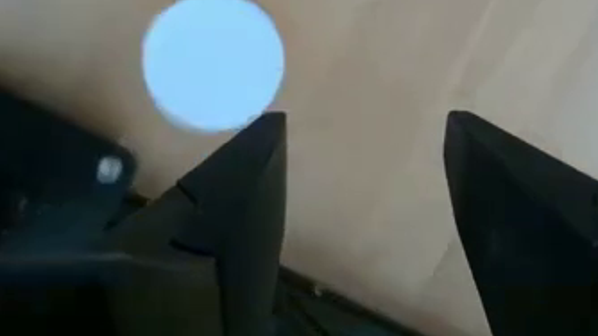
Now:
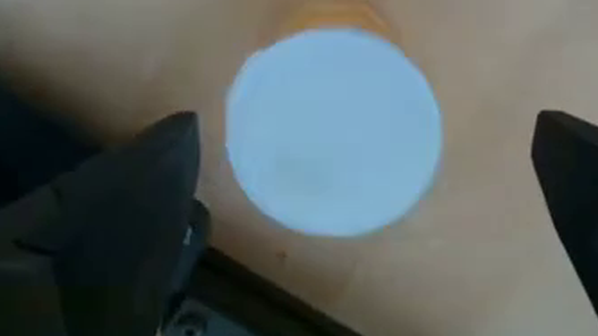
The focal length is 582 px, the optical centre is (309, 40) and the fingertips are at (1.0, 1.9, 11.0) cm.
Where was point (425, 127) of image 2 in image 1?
[274, 61]
